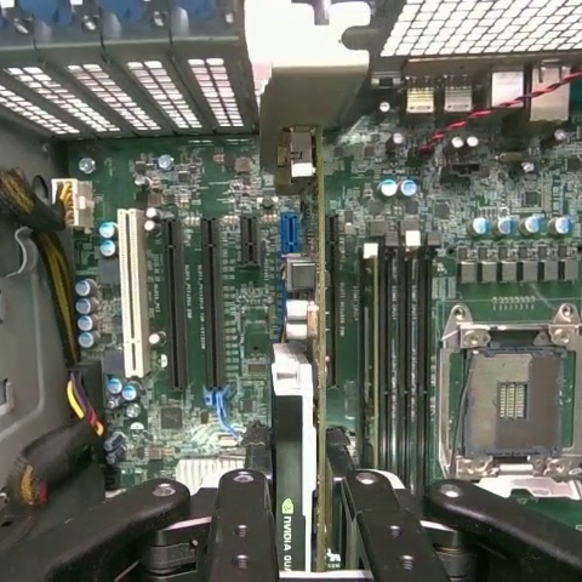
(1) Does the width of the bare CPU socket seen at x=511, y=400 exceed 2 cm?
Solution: yes
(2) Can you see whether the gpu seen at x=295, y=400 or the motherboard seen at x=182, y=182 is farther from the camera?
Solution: the motherboard
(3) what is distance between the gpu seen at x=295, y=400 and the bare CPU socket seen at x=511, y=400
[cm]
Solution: roughly 17.5 cm
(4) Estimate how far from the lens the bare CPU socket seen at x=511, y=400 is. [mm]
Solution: roughly 252 mm
